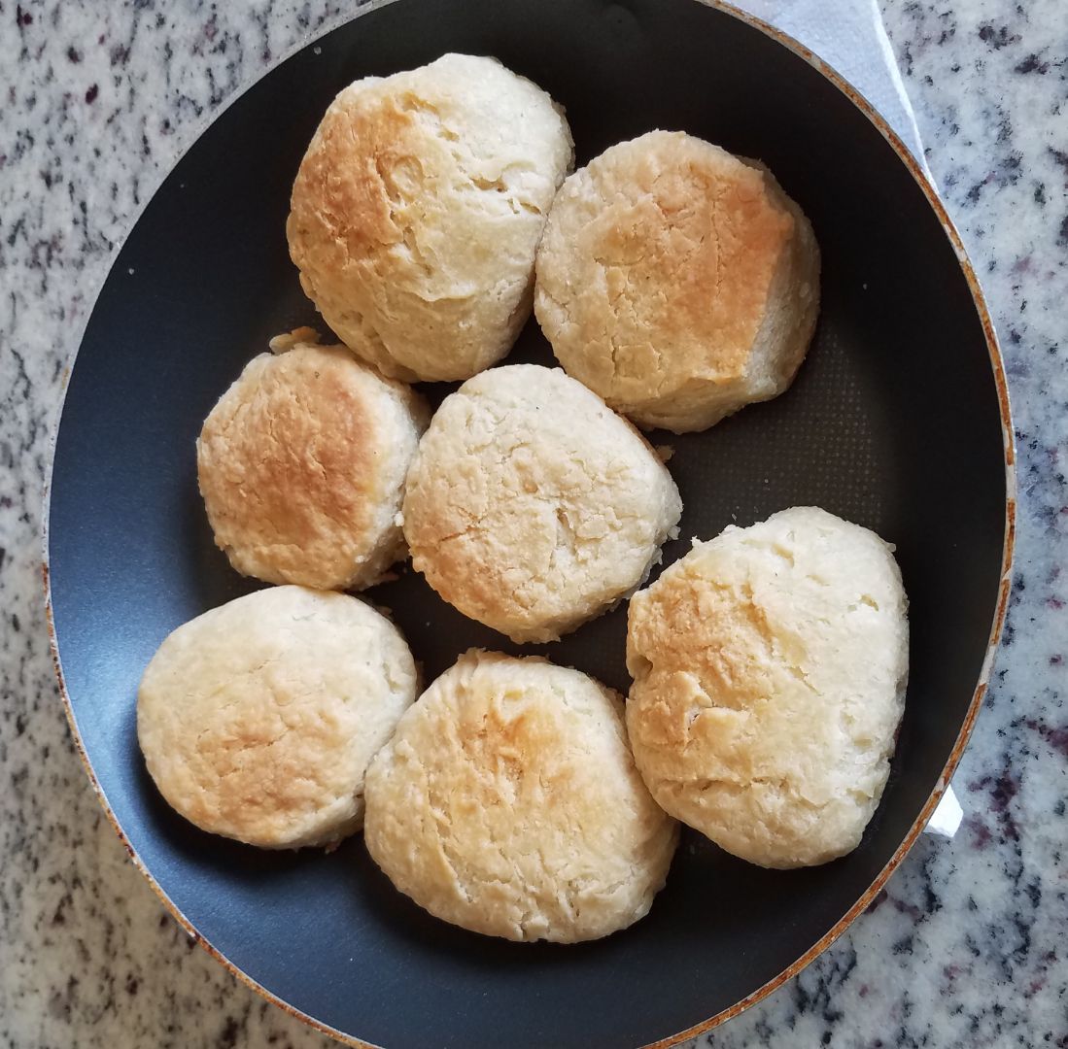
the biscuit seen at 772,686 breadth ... 6.7 cm.
